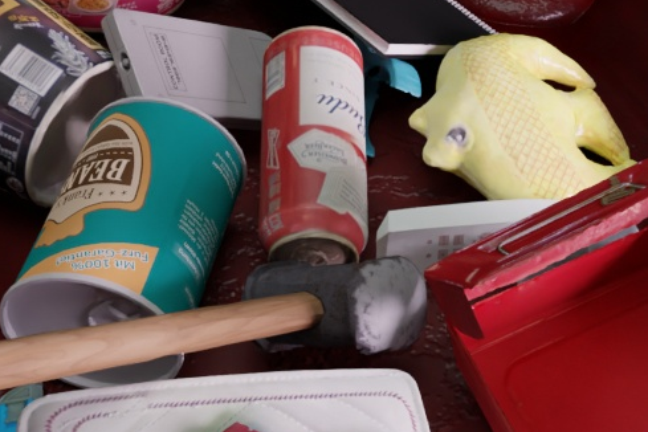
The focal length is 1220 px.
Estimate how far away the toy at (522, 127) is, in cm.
82.6
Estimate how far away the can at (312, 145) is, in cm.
77.6
